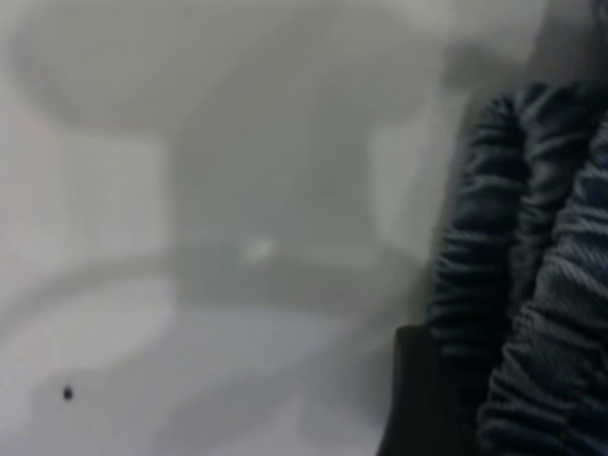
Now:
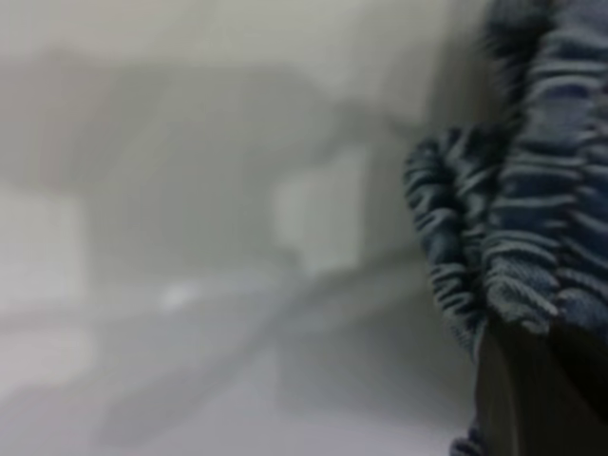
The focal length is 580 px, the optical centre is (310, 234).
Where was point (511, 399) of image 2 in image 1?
on the gripper
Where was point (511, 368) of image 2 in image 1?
on the gripper
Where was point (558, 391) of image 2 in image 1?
on the gripper
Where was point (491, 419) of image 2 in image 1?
on the gripper
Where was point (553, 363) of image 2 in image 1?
on the gripper
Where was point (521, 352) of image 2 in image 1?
on the gripper
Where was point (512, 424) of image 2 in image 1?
on the gripper
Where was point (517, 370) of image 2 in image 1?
on the gripper
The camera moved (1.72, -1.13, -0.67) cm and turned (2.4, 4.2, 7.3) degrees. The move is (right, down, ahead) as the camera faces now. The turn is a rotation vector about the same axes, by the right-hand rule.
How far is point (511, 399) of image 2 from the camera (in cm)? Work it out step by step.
In image 1: it moves with the camera, so can't triangulate
Depth ≈ 9.5 cm
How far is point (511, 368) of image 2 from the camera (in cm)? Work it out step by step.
In image 1: it moves with the camera, so can't triangulate
Depth ≈ 10.3 cm
